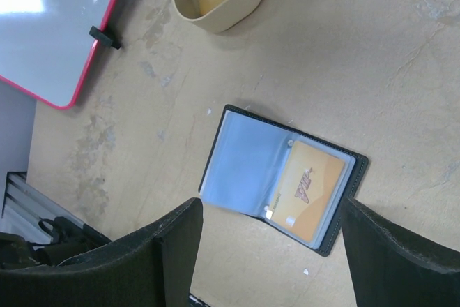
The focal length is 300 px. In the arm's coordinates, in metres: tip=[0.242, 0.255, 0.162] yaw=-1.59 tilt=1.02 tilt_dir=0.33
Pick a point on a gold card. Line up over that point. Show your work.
Gold card: pixel (312, 171)
Spot straight below the gripper: (350, 194)
Gap right in the picture: about -0.032 m
Gap up in the picture: about 0.021 m
Picture right, in the arm's axes = (cos(yaw), sin(yaw)) = (cos(-1.59), sin(-1.59)) = (-0.019, -1.000)
Picture up, in the arm's axes = (-sin(yaw), cos(yaw)) = (1.000, -0.019)
Move = gap right * picture right + gap up * picture up = -0.032 * (-0.019, -1.000) + 0.021 * (1.000, -0.019) = (0.022, 0.032) m
Target = tip + move = (0.242, 0.255) + (0.022, 0.032) = (0.264, 0.287) m
Length of the move = sqrt(0.022^2 + 0.032^2) = 0.039 m
Already lined up (within 0.02 m)? 0.039 >= 0.02, so no
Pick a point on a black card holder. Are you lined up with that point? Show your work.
Black card holder: pixel (361, 160)
Spot straight below the gripper: (350, 194)
Gap right in the picture: about 0.011 m
Gap up in the picture: about 0.030 m
Picture right, in the arm's axes = (cos(yaw), sin(yaw)) = (cos(-1.59), sin(-1.59)) = (-0.019, -1.000)
Picture up, in the arm's axes = (-sin(yaw), cos(yaw)) = (1.000, -0.019)
Move = gap right * picture right + gap up * picture up = 0.011 * (-0.019, -1.000) + 0.030 * (1.000, -0.019) = (0.030, -0.012) m
Target = tip + move = (0.242, 0.255) + (0.030, -0.012) = (0.272, 0.243) m
Length of the move = sqrt(0.030^2 + (-0.012)^2) = 0.032 m
Lined up (within 0.02 m)? 0.032 >= 0.02, so no
